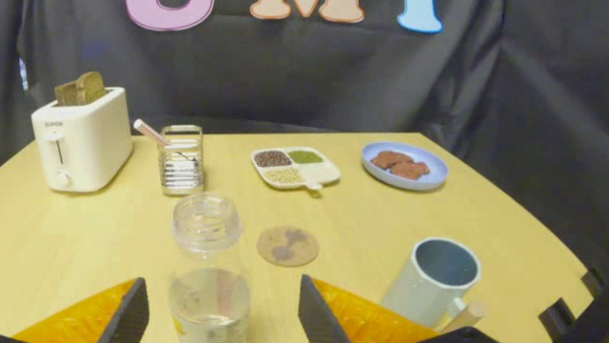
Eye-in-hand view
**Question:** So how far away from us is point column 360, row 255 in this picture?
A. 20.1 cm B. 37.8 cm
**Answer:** B

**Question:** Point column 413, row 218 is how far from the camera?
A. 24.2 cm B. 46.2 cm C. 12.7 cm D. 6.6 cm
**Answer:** B

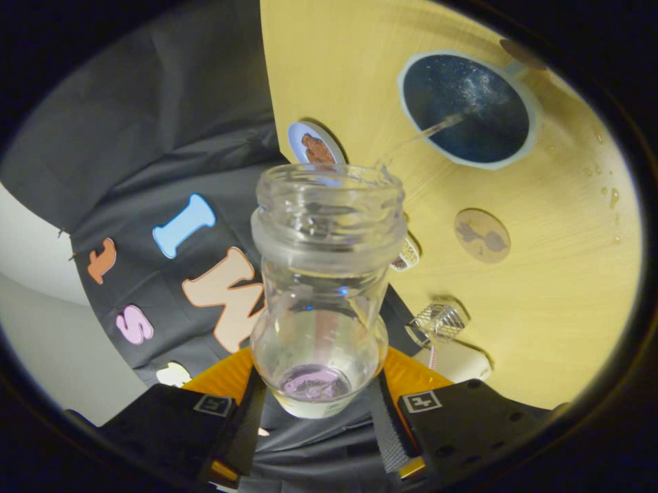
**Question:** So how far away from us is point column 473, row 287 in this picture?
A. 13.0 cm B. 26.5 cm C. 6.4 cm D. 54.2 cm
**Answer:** B

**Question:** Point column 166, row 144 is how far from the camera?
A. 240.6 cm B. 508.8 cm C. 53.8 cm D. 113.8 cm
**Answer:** C

